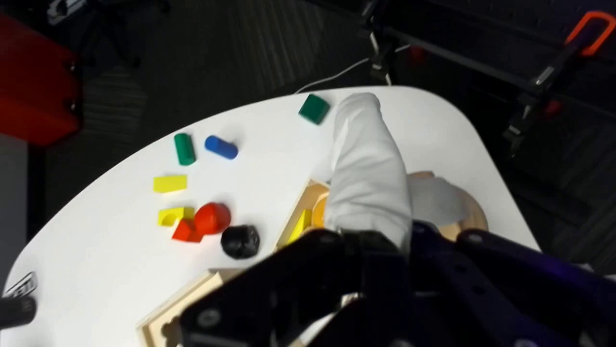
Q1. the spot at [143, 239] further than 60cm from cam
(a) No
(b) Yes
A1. (b)

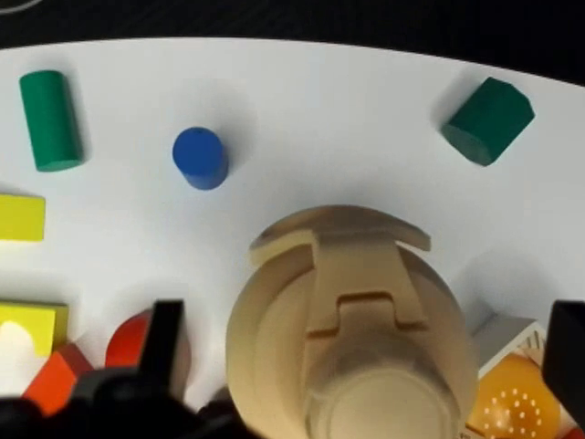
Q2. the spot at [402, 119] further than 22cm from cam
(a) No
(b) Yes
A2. (b)

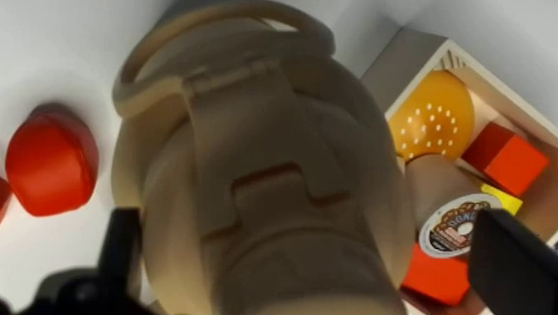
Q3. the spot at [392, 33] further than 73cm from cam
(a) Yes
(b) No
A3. (b)

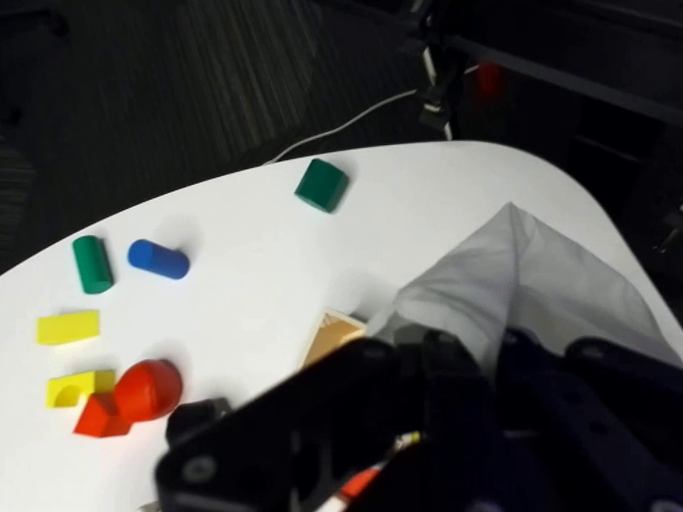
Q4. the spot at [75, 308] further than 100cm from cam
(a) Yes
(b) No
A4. (b)

